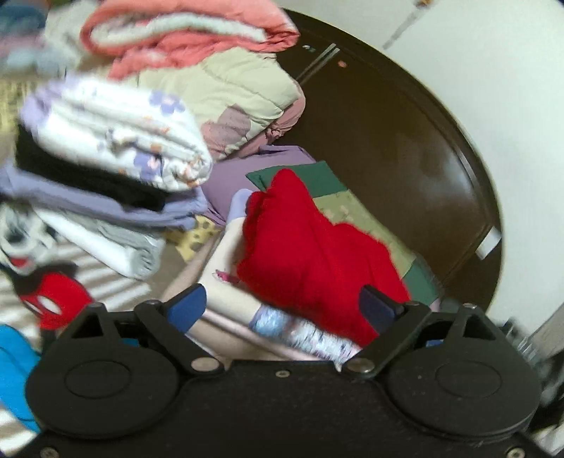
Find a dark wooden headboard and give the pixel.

[405, 158]

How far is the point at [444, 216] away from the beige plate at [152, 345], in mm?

not visible

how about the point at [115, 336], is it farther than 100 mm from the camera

no

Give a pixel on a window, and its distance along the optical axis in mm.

can't see any window

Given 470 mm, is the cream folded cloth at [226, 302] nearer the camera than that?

yes

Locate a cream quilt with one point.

[229, 92]

